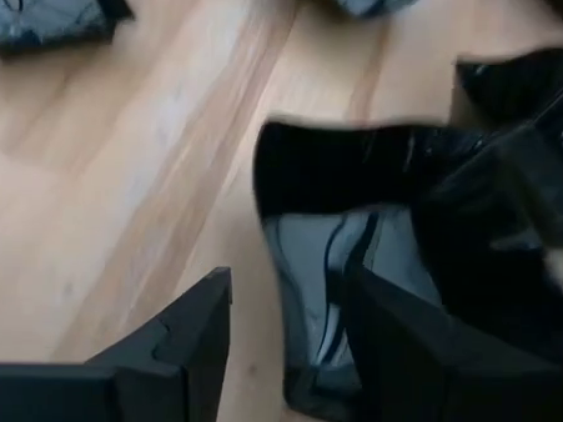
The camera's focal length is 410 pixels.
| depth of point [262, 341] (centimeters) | 12.6 |
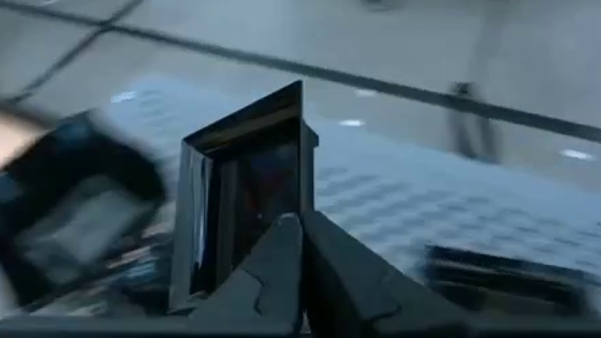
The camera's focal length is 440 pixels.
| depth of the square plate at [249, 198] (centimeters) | 14.0 |
